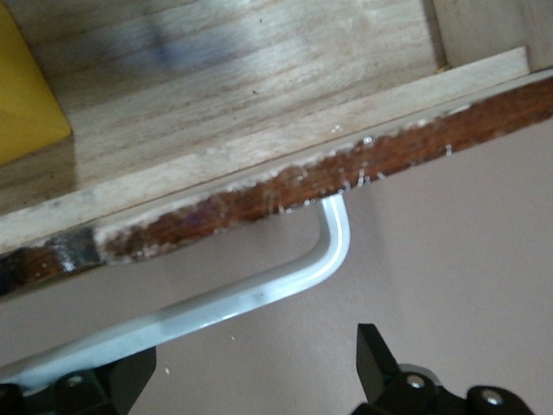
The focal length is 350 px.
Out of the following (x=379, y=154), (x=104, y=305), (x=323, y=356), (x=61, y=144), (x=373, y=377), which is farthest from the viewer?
(x=323, y=356)

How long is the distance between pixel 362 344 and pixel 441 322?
0.186 m

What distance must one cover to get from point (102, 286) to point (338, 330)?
18.4cm

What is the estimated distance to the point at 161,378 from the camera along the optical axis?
0.260m

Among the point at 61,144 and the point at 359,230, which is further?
the point at 359,230

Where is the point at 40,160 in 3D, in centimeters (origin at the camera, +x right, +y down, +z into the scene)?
(-12.4, -2.4, 18.0)

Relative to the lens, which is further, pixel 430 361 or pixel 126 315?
pixel 430 361

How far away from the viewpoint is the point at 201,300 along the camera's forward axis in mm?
119

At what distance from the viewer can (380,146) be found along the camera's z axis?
0.099 meters

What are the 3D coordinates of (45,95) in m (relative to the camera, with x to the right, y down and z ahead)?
(-0.112, -0.055, 0.167)

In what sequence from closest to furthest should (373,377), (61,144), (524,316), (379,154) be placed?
(379,154), (373,377), (61,144), (524,316)

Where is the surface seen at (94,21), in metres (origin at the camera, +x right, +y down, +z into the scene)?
(-0.094, -0.096, 0.177)

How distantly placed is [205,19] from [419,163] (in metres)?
0.143

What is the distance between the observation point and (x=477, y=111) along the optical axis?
0.102 meters

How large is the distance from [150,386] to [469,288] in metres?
0.269

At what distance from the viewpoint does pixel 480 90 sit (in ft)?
0.407

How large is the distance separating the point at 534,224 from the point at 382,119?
25.3 cm

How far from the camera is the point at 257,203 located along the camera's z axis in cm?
9.6

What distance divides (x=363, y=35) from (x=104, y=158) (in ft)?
0.516

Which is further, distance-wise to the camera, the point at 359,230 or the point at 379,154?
the point at 359,230

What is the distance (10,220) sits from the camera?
10.2 centimetres

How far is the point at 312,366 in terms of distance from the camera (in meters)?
0.275

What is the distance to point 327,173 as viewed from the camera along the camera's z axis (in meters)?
0.098
